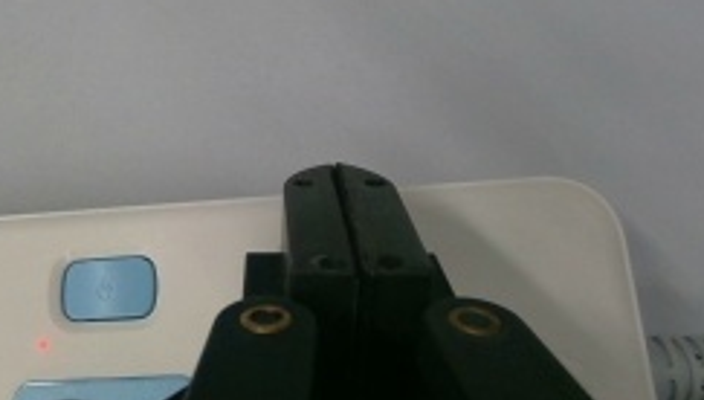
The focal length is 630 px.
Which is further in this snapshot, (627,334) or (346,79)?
(346,79)

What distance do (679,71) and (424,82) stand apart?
0.180 feet

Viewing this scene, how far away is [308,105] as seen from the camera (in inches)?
5.75

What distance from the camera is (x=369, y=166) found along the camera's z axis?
0.469 ft

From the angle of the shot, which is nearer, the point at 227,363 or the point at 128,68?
the point at 227,363

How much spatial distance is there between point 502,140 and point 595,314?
0.047 metres

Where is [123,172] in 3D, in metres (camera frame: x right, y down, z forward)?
(-0.054, -0.007, 0.143)

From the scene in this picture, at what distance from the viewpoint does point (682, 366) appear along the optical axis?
0.121 m

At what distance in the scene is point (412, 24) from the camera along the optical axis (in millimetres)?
150

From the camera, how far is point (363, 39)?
0.149 metres

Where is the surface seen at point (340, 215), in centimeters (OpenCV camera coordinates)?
(-0.2, 0.2, 8.8)

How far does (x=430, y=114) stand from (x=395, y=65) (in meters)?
0.014

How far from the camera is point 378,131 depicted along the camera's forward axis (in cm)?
14.5

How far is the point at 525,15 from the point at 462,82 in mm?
22

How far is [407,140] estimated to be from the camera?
0.473 feet

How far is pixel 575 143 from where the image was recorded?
0.144 meters

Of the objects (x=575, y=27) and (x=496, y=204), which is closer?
(x=496, y=204)

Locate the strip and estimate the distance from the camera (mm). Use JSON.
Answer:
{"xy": [134, 244], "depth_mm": 112}
